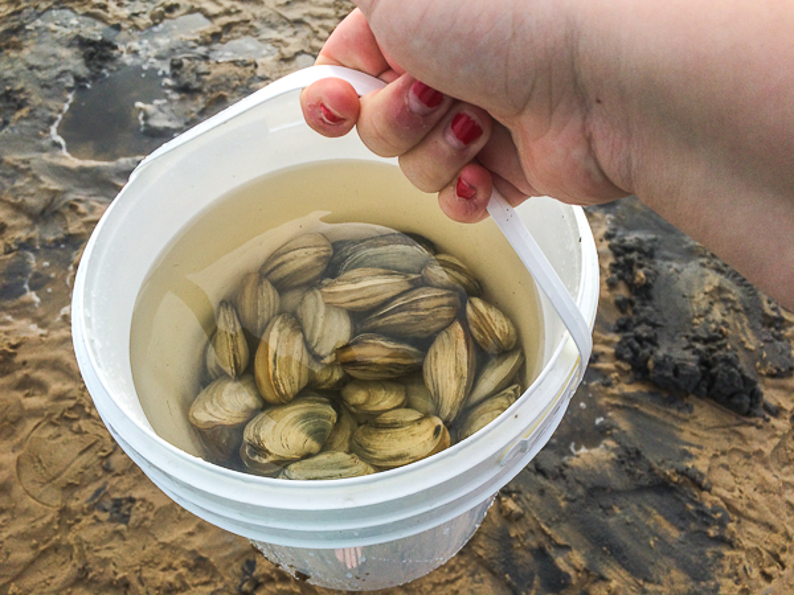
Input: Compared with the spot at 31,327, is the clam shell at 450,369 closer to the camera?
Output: yes
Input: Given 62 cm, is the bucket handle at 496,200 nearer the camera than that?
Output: yes
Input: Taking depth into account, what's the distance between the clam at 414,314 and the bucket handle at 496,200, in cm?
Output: Just about 8.5 cm.
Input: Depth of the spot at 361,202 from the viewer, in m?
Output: 0.452 m from the camera.
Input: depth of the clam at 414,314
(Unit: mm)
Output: Depth: 389 mm.
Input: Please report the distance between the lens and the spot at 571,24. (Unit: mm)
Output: Maybe 283 mm.
